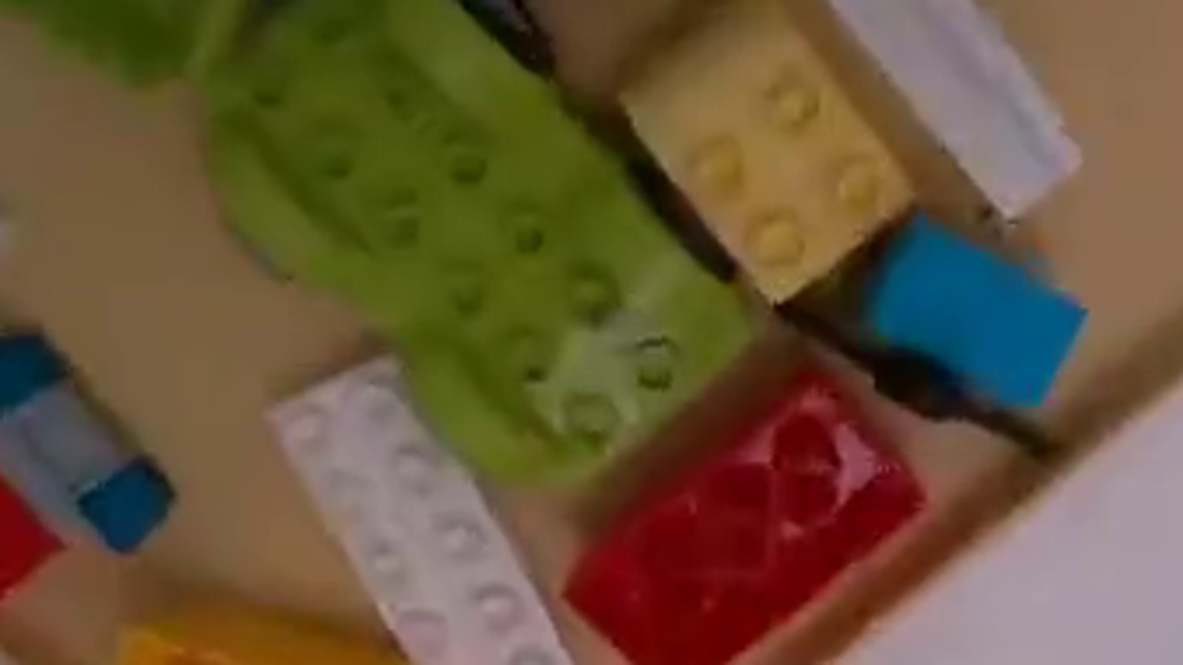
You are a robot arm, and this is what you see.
Regardless of apparent size in the photo, which is smaller, the blue block at pixel x=953, y=302 or the red block at pixel x=775, y=516? Answer: The blue block
Is the gripper opening of 20 mm too narrow to fit around the small yellow block at pixel x=743, y=110? Answer: Yes
Direction in the image for moving the small yellow block at pixel x=743, y=110 to the red block at pixel x=775, y=516? Answer up or down. Answer: Down
